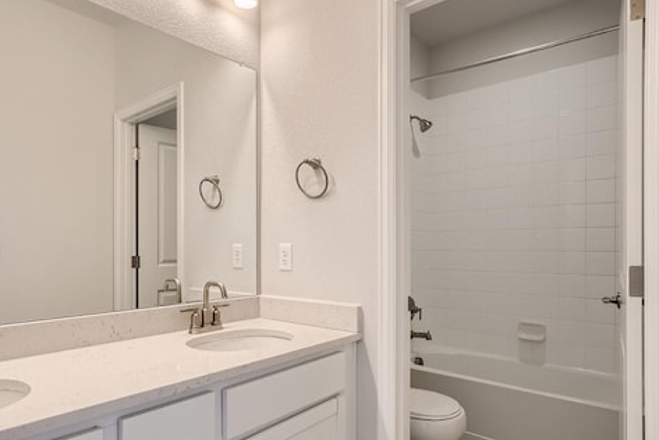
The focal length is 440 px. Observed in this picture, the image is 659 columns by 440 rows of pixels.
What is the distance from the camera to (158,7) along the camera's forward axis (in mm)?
1728

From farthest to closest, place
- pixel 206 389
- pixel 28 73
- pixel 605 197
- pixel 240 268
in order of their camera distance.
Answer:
pixel 605 197 → pixel 240 268 → pixel 28 73 → pixel 206 389

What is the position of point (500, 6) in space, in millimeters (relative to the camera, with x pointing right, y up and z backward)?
(1040, 1306, -2874)

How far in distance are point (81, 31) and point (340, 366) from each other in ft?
5.03

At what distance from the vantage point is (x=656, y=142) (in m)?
1.18

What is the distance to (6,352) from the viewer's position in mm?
1214

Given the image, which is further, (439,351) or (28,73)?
(439,351)

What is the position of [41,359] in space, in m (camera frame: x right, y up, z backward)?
(-0.87, -0.42, -1.23)

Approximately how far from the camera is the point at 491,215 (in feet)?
10.3

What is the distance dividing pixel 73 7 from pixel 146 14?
275 millimetres

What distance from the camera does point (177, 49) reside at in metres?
1.81

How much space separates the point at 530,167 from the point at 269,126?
6.06 ft

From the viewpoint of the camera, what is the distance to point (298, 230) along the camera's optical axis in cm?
194

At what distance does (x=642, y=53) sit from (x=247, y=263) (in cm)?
159

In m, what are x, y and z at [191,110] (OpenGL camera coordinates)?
(-0.61, 0.47, -1.89)

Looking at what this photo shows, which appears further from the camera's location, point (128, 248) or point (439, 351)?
point (439, 351)

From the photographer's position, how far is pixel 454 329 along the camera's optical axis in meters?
3.23

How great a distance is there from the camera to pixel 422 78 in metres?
3.29

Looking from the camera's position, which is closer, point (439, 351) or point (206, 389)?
point (206, 389)

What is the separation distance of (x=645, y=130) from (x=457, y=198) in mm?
2072

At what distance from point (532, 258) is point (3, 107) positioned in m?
2.93

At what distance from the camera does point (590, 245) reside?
2.77 meters

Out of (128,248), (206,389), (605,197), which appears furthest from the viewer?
(605,197)
